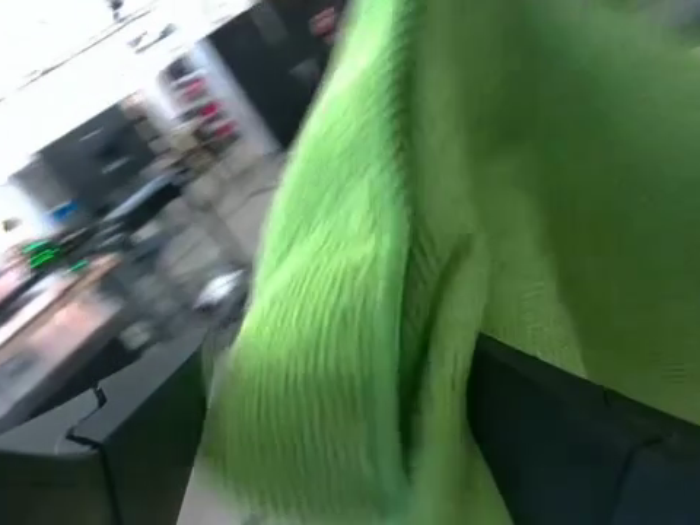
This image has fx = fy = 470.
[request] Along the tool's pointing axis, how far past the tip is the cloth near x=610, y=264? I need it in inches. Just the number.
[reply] 0.8
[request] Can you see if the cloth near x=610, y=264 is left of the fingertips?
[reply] No.
